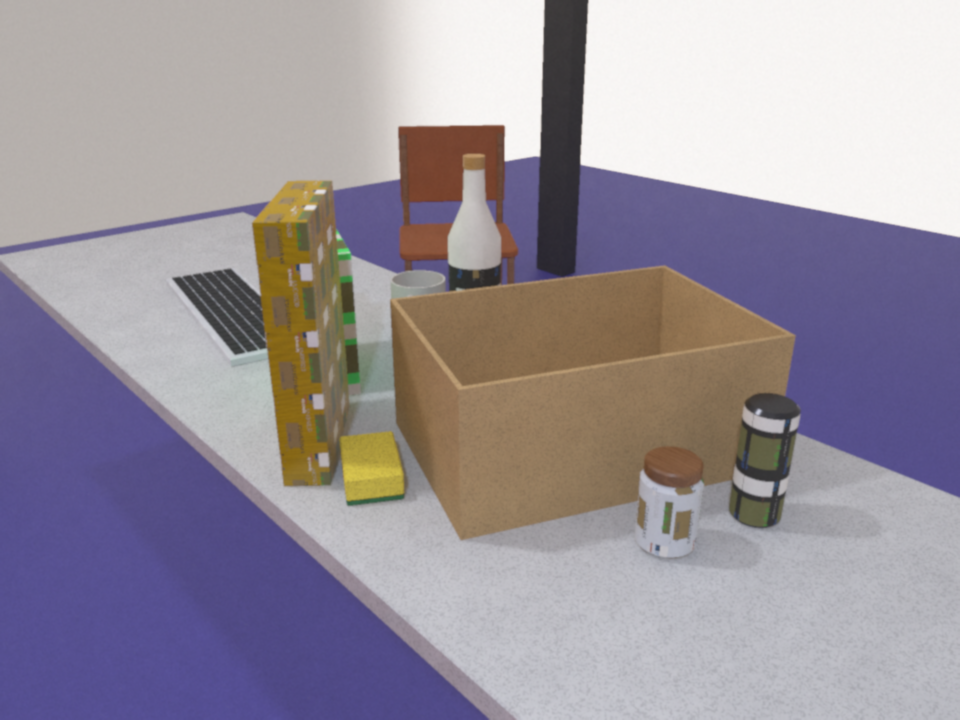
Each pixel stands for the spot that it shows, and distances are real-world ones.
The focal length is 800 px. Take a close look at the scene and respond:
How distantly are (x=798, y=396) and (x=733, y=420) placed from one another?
2188mm

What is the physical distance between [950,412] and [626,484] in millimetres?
2410

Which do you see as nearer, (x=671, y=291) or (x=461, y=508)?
(x=461, y=508)

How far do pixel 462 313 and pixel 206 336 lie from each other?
0.518 m

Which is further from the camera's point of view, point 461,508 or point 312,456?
point 312,456

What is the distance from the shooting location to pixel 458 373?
1031mm

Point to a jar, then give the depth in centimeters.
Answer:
(669, 502), 75.3 centimeters

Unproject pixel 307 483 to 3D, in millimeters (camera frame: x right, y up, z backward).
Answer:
(-193, -138, -901)

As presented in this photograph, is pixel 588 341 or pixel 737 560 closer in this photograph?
pixel 737 560

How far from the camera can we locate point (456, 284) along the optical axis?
1.152m

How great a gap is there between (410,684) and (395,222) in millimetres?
3781

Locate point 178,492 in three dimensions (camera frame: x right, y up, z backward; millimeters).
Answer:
(-875, -385, -2333)

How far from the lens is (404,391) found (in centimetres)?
96.0

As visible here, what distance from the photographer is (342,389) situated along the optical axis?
3.312ft

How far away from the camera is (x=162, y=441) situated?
260.1 cm

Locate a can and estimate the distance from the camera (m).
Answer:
[763,459], 0.793 m

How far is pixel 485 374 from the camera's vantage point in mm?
1045

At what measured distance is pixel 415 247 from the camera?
117.60 inches

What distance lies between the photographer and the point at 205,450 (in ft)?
3.287
